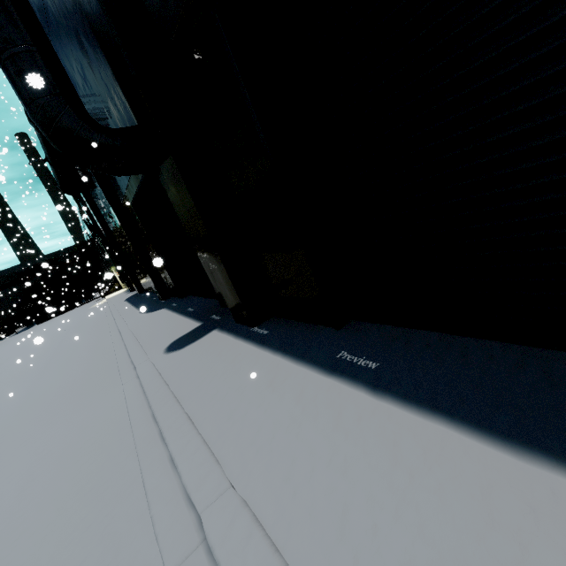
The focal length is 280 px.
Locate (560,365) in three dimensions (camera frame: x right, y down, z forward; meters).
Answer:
(2.34, 0.70, 2.38)

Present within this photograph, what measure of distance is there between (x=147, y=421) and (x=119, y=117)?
7884mm

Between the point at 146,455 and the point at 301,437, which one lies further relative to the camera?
the point at 146,455

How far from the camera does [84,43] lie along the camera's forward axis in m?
7.25

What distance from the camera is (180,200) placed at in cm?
574

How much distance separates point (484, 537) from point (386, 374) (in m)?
1.56

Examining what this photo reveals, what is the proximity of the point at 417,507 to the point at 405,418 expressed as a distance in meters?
0.73

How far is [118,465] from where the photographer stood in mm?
3930

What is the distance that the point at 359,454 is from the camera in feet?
7.74

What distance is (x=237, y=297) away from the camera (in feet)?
19.2

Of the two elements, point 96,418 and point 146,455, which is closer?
point 146,455

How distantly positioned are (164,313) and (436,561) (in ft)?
36.3

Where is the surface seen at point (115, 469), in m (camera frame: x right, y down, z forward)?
(-2.30, 2.55, 3.88)

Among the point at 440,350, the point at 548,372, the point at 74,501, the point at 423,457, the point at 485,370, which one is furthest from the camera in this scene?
the point at 74,501

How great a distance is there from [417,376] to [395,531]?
145 cm

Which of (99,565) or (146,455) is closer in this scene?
(99,565)

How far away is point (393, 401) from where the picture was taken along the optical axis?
274 cm

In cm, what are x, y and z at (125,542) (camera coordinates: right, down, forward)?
(-155, 255, 278)

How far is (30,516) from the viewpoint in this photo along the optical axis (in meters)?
3.68

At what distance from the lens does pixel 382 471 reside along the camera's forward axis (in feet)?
7.10

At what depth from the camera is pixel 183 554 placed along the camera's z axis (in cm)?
237

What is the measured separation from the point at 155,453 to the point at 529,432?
4015 millimetres

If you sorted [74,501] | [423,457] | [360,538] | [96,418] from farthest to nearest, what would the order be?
[96,418]
[74,501]
[423,457]
[360,538]
